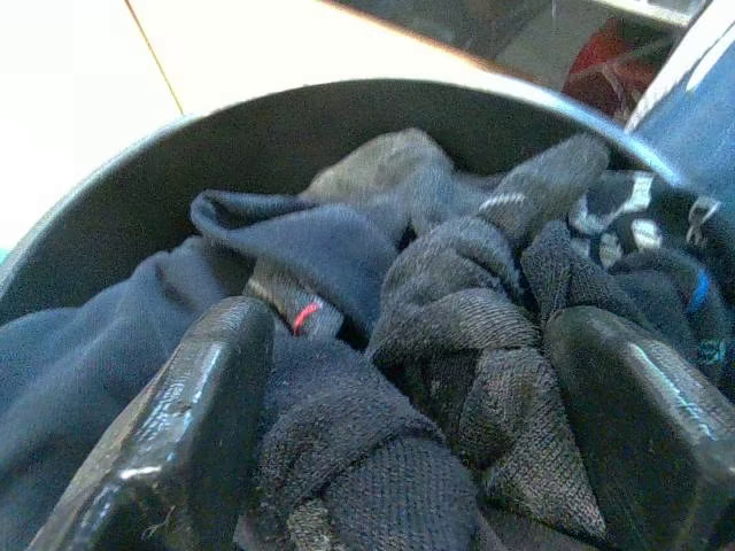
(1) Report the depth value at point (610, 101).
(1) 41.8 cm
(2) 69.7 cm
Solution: 1
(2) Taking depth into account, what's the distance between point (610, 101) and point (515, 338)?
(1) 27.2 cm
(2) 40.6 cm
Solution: 2
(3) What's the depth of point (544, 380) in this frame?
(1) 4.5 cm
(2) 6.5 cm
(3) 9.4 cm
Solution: 3
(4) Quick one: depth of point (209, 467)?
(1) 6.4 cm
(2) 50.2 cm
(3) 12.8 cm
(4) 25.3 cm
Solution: 1
